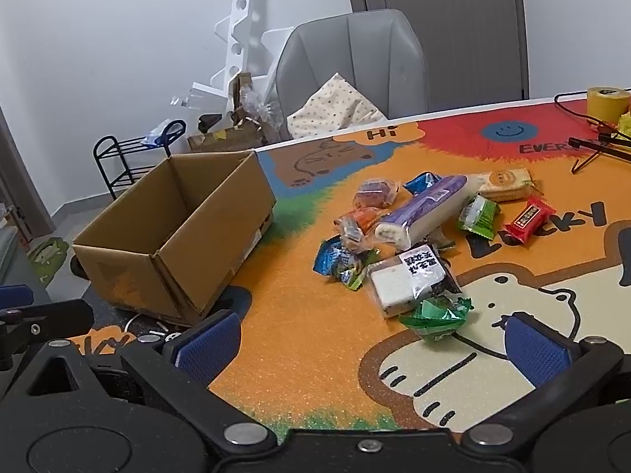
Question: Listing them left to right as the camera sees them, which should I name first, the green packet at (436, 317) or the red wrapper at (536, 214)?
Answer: the green packet

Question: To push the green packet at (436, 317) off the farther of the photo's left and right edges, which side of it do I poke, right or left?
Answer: right

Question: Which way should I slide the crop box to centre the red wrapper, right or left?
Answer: right

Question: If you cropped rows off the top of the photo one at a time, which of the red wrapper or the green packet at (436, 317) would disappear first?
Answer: the red wrapper

